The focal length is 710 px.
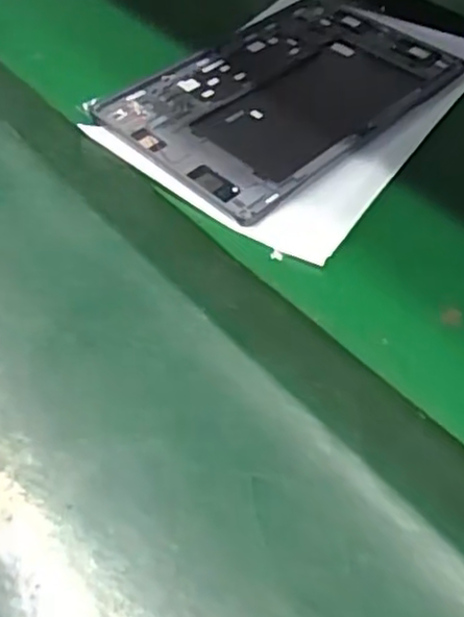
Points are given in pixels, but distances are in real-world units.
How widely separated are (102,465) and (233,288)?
0.114 m

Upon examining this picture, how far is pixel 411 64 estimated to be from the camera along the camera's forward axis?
0.551 m

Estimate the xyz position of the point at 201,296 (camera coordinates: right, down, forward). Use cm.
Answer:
(-1.6, -0.8, 39.6)

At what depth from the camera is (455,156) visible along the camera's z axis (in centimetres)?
50.4

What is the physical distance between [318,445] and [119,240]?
170 millimetres

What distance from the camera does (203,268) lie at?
40.9 centimetres

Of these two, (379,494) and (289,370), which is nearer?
(379,494)

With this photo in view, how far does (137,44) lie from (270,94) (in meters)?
0.137

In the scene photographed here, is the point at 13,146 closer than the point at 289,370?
No

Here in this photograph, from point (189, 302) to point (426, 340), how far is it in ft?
0.427

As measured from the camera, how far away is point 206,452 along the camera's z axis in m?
0.346

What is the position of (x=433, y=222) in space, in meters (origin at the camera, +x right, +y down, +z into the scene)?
(0.125, -0.054, 0.434)

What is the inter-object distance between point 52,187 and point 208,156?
0.344ft

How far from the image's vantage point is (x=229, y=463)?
34.2 cm

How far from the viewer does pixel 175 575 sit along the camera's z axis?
1.044 ft

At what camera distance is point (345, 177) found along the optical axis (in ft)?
1.512

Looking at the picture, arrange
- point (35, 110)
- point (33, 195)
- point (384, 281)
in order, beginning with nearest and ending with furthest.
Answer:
point (384, 281), point (33, 195), point (35, 110)

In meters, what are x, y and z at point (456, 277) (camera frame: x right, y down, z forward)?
(0.130, -0.018, 0.410)

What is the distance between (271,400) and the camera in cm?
35.6

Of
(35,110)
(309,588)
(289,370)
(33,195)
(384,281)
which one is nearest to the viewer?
(309,588)

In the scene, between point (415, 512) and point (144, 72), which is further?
point (144, 72)

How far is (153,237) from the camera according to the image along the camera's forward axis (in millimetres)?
427

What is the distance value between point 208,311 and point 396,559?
150mm
